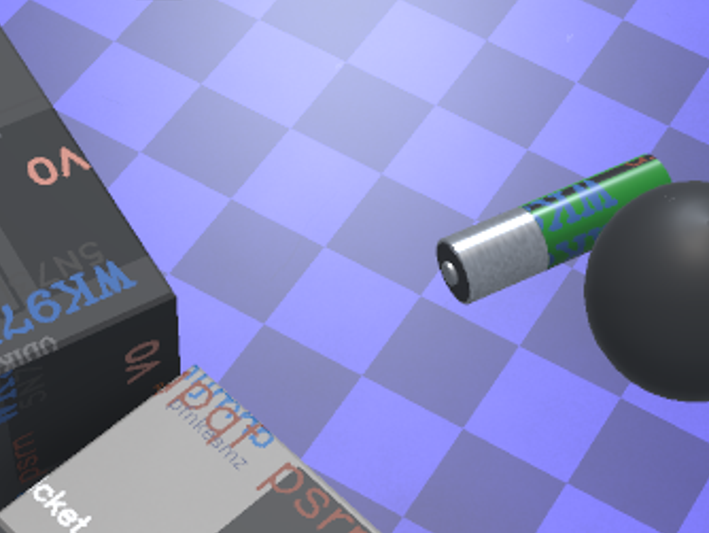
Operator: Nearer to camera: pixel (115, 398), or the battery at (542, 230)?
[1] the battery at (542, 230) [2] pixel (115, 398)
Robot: 2
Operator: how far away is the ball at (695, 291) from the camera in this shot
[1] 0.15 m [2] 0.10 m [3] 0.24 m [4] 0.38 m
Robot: 4
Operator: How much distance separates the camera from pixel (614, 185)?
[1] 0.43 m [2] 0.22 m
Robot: 1
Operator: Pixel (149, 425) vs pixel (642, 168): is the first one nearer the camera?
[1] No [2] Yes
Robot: 2
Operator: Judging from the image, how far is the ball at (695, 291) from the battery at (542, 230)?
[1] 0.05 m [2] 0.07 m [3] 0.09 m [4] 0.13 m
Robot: 1
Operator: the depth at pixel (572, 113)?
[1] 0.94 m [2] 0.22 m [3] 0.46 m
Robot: 3
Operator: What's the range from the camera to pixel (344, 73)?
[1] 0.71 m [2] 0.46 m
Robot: 2
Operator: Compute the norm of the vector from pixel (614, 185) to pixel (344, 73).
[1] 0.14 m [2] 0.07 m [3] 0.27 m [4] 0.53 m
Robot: 2
